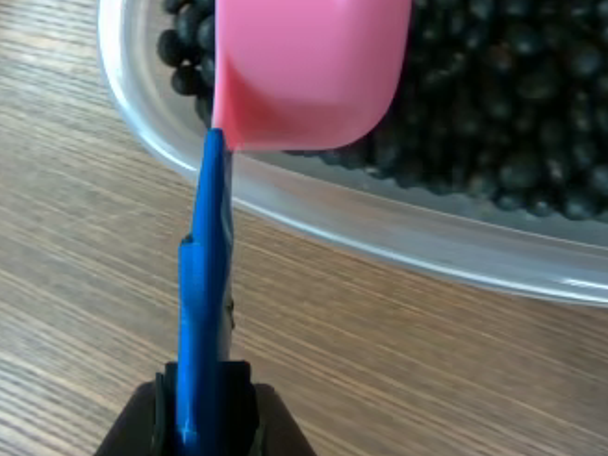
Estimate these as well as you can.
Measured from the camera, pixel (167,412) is 8.2 cm away.
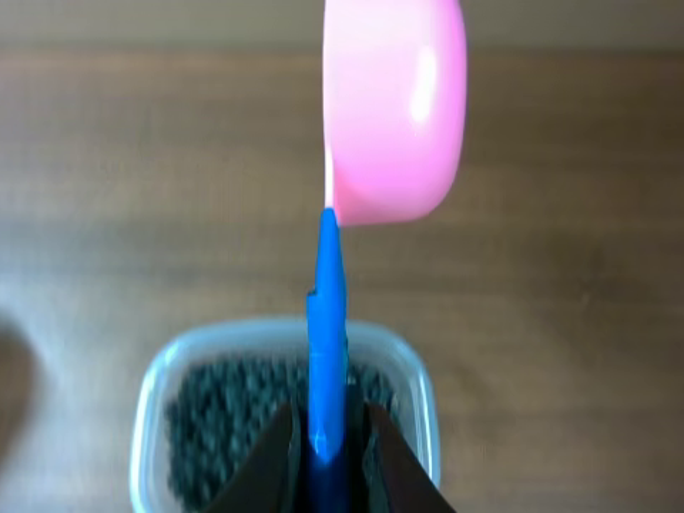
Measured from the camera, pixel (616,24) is 44.1 cm away.
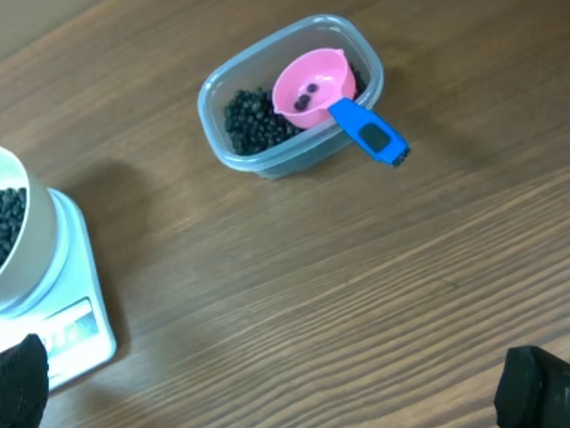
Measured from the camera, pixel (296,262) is 43.6 cm away.
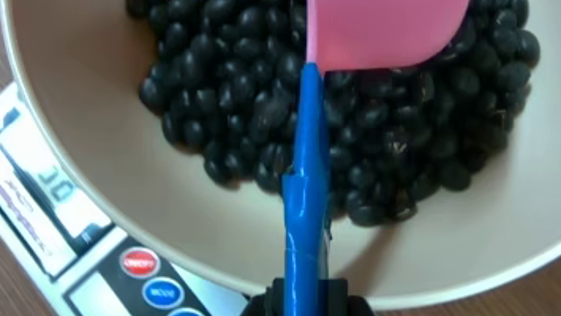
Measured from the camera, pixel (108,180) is 12.4 cm away.
